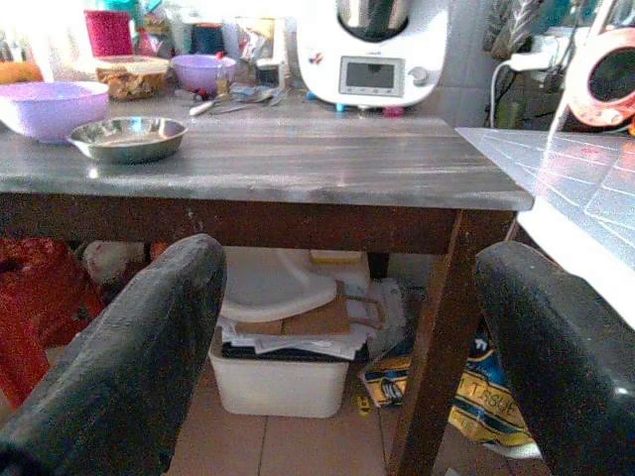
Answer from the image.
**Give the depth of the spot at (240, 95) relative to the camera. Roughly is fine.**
826 millimetres

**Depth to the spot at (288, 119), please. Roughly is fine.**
691 millimetres

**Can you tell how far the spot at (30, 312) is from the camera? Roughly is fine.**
687 millimetres

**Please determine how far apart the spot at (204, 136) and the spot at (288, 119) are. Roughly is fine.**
169 millimetres

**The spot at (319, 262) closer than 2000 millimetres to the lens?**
Yes

